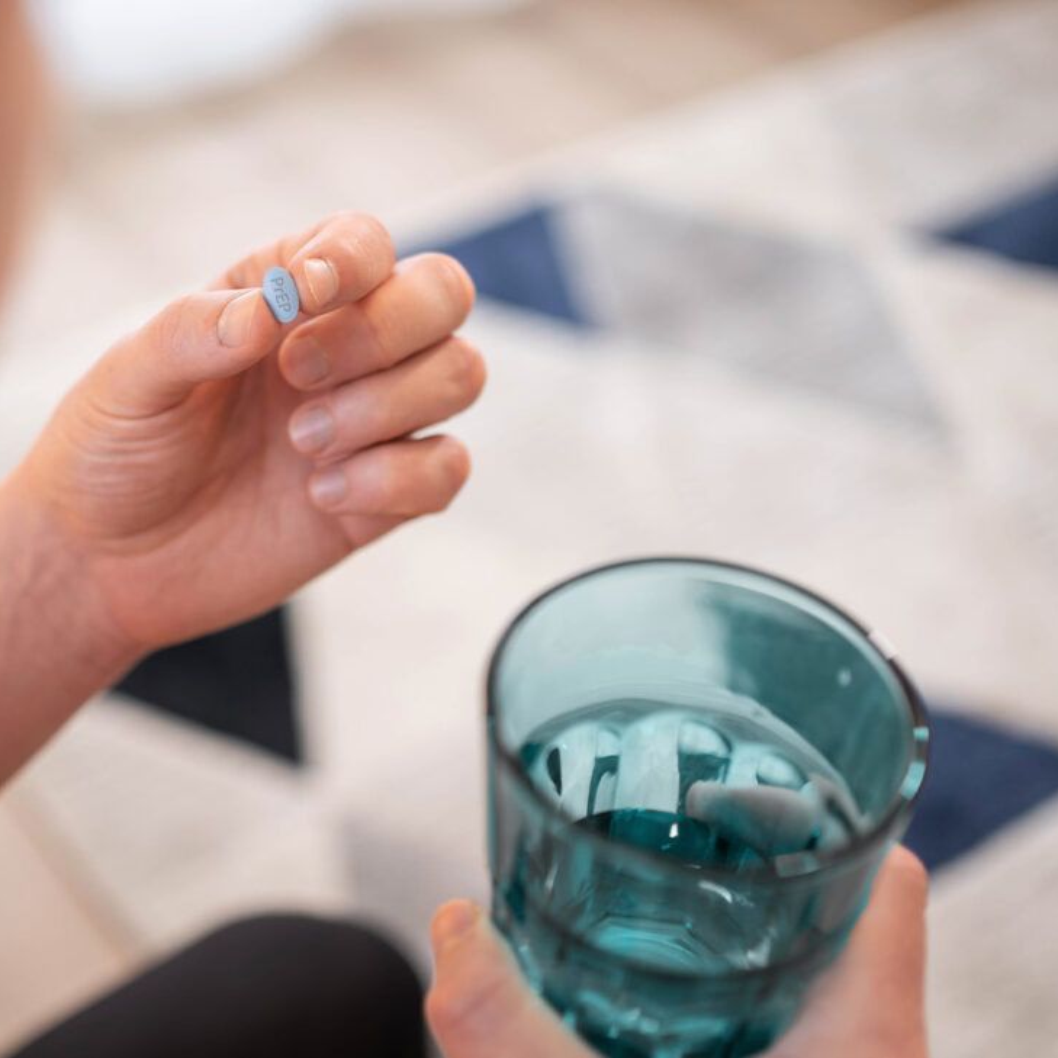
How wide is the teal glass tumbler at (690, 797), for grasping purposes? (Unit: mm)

80 millimeters

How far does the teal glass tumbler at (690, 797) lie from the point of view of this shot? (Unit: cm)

50 centimeters

